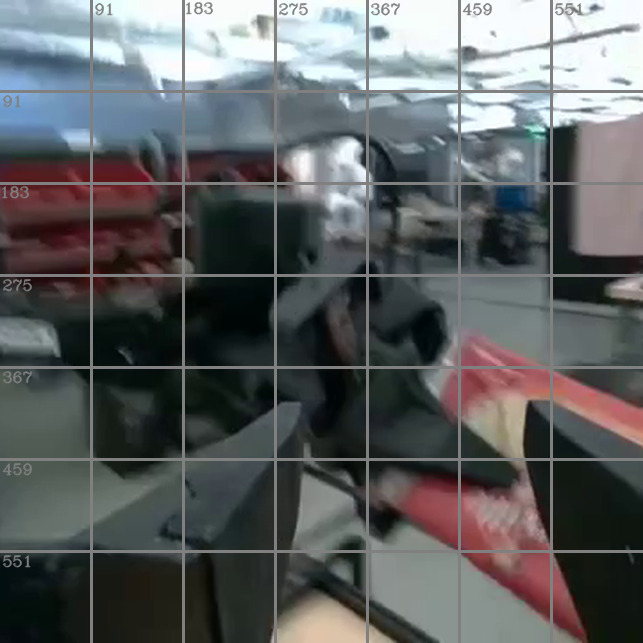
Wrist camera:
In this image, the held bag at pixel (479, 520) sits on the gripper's right.
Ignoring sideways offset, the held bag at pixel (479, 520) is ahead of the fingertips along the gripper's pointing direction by 10 cm.
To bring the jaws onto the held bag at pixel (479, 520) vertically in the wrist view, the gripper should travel 10 cm down.
